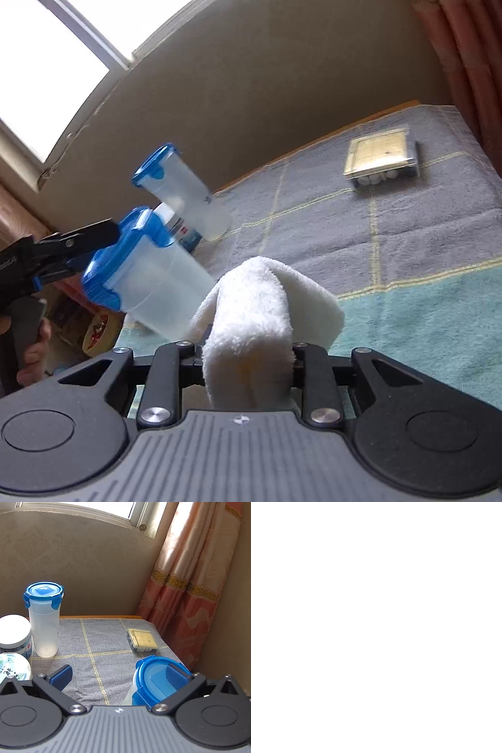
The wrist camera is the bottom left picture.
Prompt: Range to the white-lidded jar at column 11, row 631 (inches)? Just the number.
Response: 9.2

Prompt: What distance is the blue-lidded container at column 151, row 675 from the camera at (inches)? Just the number.
Response: 5.6

Prompt: Report the depth value at the pink curtain at column 187, row 588. [inches] Just the number.
Response: 29.5

Prompt: which is deeper the round tin at column 7, row 670 or the grey cloth at column 112, row 637
Response: grey cloth

Prompt: Of the two, the beige patterned wall at column 81, row 559 and the small grid-topped box at column 143, row 640, which one is farther back?
Response: beige patterned wall

Prompt: distance camera the tall tub at column 44, row 622
[inches] Just the number.
Response: 9.5

